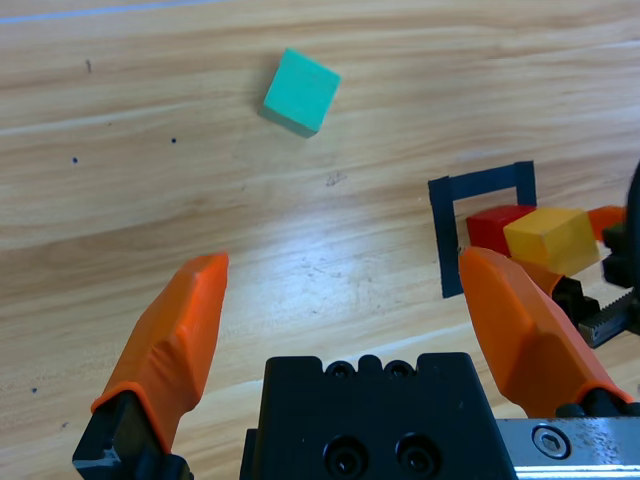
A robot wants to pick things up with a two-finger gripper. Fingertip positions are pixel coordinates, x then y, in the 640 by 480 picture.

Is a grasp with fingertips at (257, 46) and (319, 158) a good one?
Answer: Yes

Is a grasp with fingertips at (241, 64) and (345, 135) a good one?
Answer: Yes

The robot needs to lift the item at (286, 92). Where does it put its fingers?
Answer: [[255, 79], [333, 120]]

